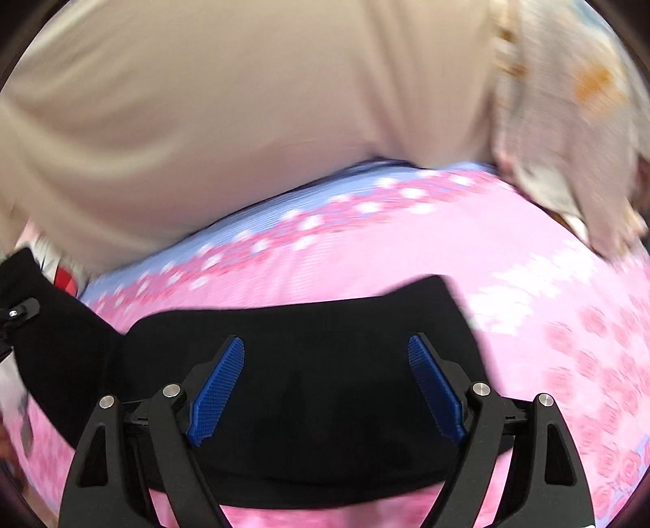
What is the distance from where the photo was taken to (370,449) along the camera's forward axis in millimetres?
123

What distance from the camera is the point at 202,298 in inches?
12.47

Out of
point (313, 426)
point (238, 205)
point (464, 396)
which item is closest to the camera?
point (464, 396)

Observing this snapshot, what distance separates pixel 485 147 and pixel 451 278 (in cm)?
37.4

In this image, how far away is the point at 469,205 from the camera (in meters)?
0.33

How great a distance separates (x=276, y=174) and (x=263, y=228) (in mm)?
104

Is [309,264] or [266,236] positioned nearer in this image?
[309,264]

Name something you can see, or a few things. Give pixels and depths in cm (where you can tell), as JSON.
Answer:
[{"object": "bed sheet", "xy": [406, 252], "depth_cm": 28.7}, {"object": "pants", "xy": [325, 325]}]

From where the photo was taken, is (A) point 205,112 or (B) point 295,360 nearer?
(B) point 295,360

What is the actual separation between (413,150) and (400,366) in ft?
1.35

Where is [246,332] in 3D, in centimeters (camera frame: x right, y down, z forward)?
(-7.9, 5.7, 21.8)

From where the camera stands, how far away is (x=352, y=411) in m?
0.14

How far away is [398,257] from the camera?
0.929ft

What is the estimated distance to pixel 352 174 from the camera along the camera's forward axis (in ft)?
1.61

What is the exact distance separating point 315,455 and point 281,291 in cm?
19.0

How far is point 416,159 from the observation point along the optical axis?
1.430ft

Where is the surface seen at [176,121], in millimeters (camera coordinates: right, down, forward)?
(-246, -239, 286)

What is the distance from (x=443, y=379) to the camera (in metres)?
0.08
